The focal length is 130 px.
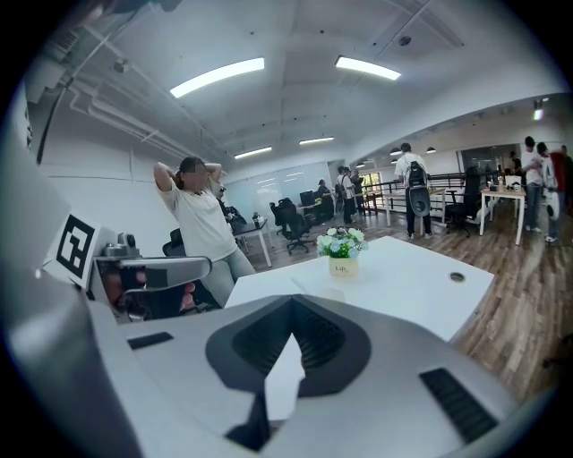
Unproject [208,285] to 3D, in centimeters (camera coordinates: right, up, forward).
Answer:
(-51.8, -37.4, 75.8)

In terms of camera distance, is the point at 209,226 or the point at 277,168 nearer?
the point at 209,226

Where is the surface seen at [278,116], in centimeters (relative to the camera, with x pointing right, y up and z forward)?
(-30.4, 347.3, 352.5)

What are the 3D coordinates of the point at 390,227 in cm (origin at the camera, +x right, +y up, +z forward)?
(244.0, 0.3, 279.0)

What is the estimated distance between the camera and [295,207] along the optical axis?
8.181ft

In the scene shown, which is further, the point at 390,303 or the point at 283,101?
the point at 283,101

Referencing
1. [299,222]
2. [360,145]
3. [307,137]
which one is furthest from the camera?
[307,137]

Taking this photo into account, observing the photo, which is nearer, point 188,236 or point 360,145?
point 188,236

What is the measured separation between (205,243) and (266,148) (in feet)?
13.30

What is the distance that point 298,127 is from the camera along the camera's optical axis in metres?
4.39

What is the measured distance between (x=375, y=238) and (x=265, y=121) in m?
4.51

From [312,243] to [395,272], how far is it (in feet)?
8.83

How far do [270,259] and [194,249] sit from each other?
2099mm

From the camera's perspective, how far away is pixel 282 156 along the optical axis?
506.1 centimetres

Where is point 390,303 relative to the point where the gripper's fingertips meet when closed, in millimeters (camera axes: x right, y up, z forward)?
(295, -162, 192)

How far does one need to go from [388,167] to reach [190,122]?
6773mm

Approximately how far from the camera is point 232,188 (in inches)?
197.88

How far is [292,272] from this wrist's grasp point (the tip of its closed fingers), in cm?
54.7

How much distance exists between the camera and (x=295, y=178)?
5.23 metres

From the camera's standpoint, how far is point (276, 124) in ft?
12.91

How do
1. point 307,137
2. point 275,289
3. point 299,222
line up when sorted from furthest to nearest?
point 307,137, point 299,222, point 275,289

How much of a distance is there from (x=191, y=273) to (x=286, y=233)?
8.409 feet

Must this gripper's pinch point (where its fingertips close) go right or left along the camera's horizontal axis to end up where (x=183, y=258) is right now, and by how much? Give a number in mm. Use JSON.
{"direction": "left", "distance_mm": 111}

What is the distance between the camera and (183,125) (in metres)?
2.45

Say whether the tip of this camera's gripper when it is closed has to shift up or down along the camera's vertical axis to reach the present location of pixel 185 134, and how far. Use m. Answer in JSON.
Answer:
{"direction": "up", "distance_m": 2.625}

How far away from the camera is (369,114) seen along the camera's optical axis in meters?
3.21

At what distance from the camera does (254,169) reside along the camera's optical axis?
501.5cm
